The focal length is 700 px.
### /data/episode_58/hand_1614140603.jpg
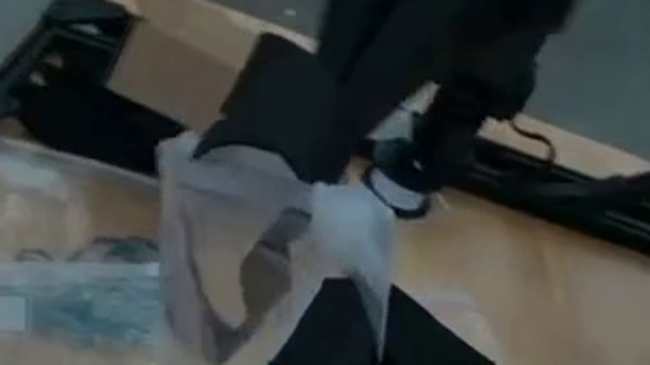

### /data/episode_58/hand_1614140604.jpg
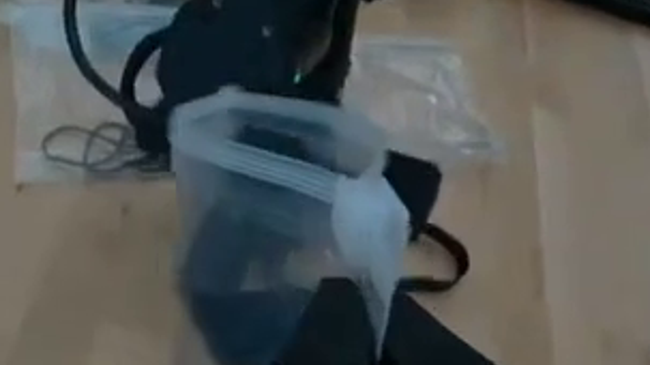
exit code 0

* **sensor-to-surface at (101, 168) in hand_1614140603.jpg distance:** 51.4cm
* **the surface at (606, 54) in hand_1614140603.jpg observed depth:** 312.3cm
